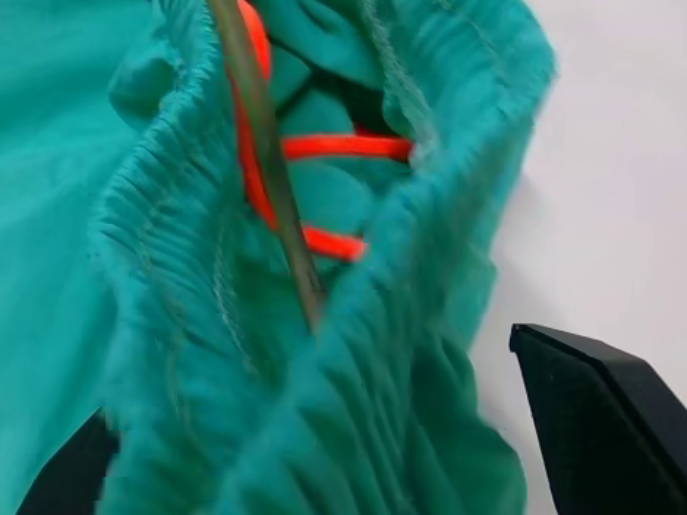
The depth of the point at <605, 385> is 7.5 cm.
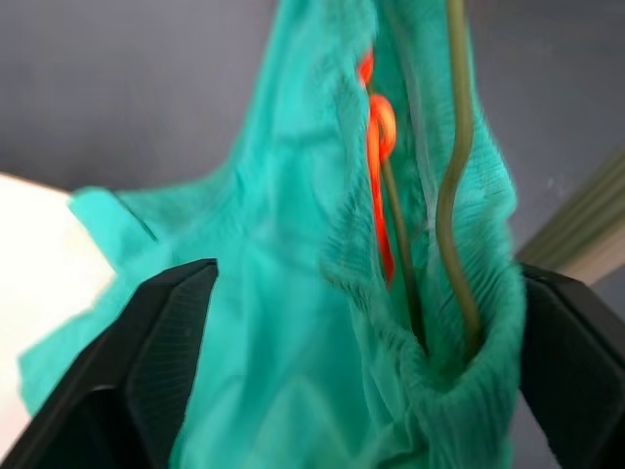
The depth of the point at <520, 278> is 7.7 cm.
